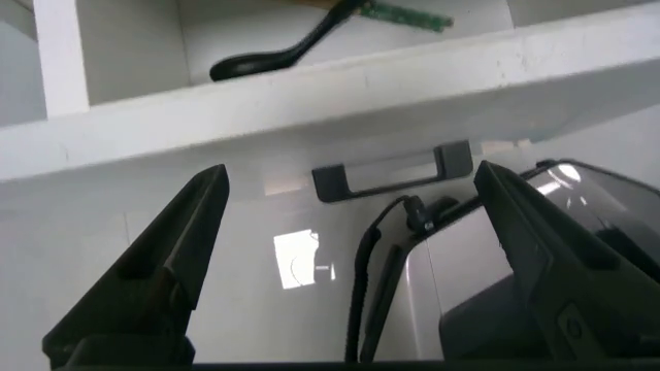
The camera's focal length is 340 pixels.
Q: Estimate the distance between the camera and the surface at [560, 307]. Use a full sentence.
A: The surface at [560, 307] lies at roughly 0.084 metres from the camera.
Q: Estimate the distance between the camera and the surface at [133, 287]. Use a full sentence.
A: The surface at [133, 287] lies at roughly 0.077 metres from the camera.
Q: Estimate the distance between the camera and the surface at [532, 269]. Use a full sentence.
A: The surface at [532, 269] lies at roughly 0.094 metres from the camera.
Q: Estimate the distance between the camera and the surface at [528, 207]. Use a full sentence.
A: The surface at [528, 207] lies at roughly 0.101 metres from the camera.
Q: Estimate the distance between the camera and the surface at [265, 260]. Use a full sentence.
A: The surface at [265, 260] lies at roughly 0.714 metres from the camera.
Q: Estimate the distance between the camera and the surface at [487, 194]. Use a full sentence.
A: The surface at [487, 194] lies at roughly 0.122 metres from the camera.
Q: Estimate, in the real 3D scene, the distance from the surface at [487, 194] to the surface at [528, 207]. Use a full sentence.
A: As the crow flies, the surface at [487, 194] to the surface at [528, 207] is 0.021 metres.
